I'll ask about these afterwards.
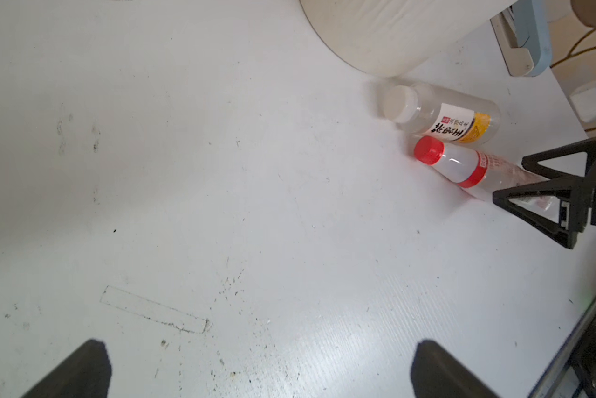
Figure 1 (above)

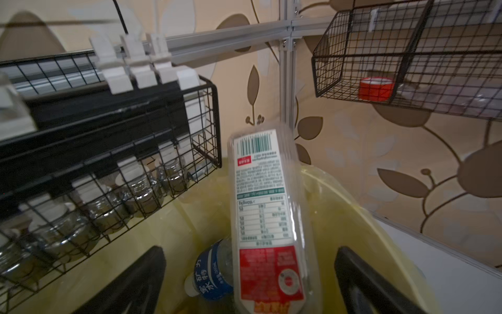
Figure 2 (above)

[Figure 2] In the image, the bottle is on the left.
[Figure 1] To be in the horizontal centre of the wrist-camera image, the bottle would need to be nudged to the left.
